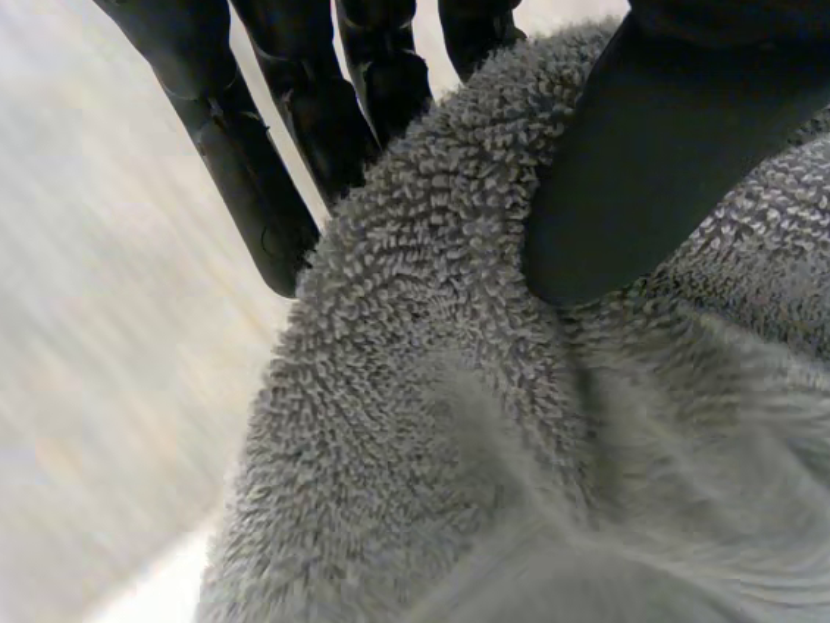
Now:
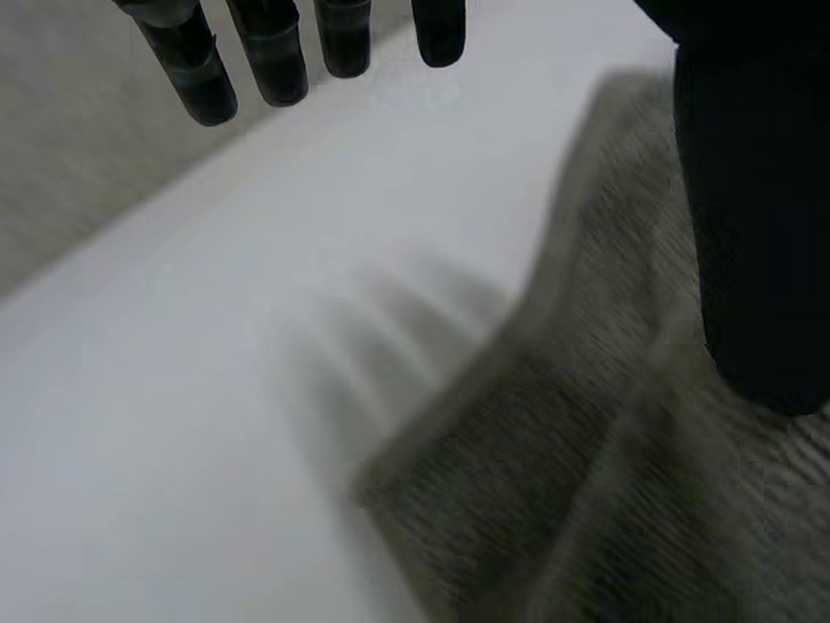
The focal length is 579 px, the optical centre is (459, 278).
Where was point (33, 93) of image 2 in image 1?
[111, 454]
